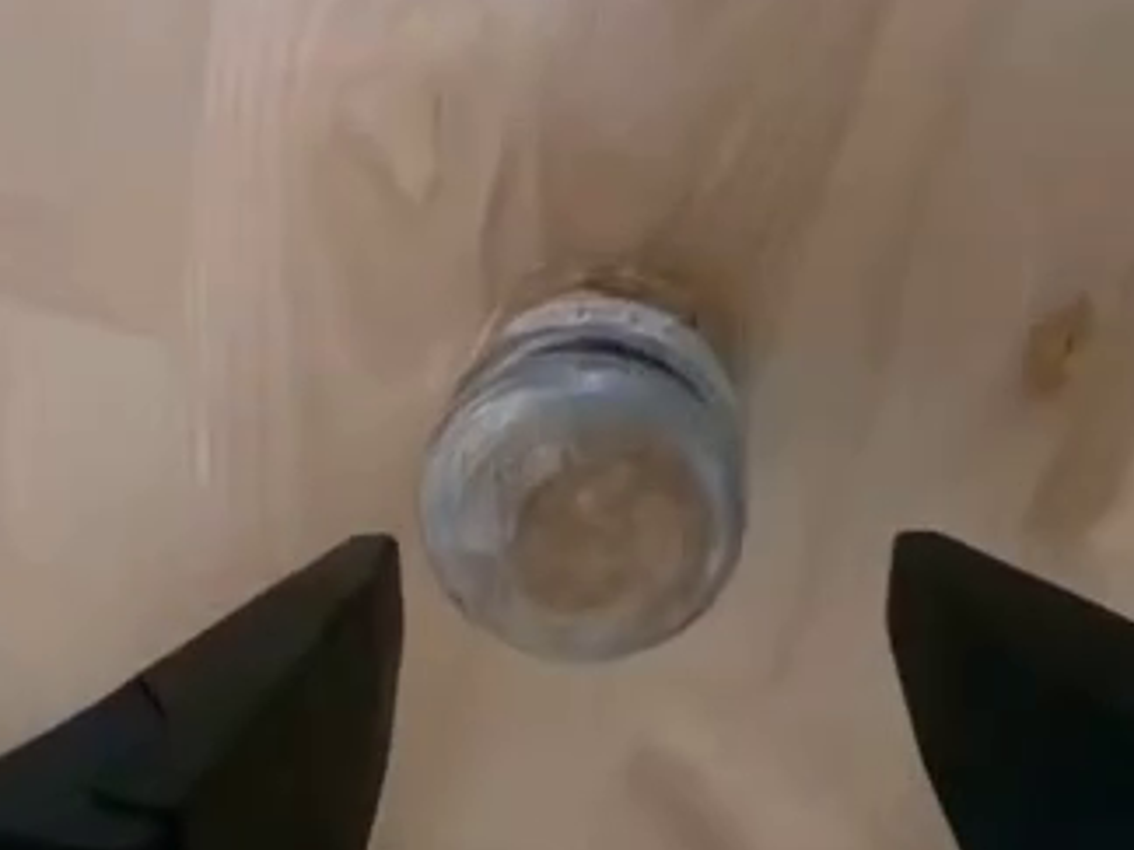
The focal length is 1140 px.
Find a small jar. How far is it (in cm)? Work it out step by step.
Pixel: (582, 459)
Edges: (425, 475), (743, 475)
Apparent size = 743 - 425 = 318 px
Actual size ≈ 3.6 cm
Depth = focal length * actual size / apparent size = 1140 * 3.6 / 318 = 12.9 cm
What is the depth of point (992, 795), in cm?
8.7
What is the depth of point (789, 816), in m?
0.201
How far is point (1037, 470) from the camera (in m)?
0.173
